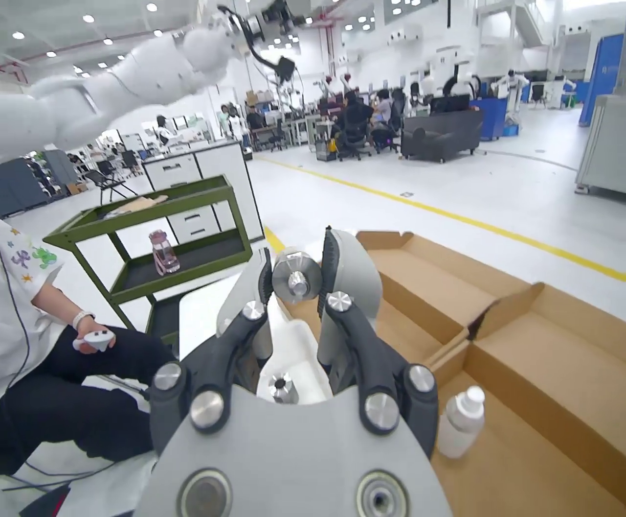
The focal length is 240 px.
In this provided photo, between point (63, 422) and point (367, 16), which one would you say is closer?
point (63, 422)

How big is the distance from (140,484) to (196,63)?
37.06 inches

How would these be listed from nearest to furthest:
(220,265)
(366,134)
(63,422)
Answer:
(63,422)
(220,265)
(366,134)

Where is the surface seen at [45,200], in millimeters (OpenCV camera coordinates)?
(-5312, -952, 4571)

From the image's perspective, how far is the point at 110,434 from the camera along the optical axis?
1.746 feet

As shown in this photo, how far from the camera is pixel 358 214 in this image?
2.263 metres

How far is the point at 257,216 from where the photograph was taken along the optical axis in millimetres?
2195

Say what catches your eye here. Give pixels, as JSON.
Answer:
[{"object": "metal roller", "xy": [296, 283]}]

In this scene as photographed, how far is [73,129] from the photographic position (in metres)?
0.416

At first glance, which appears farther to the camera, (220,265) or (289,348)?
(220,265)

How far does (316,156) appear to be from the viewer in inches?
183.90

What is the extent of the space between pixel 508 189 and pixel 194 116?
626.8cm

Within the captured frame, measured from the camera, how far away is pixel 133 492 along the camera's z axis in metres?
0.469

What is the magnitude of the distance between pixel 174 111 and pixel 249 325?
6.916m

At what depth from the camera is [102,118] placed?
1.469 ft

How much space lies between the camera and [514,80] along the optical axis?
3.402 m

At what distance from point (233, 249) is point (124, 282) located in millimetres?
543

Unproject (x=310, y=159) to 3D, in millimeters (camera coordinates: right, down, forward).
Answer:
(149, -1759, 4720)
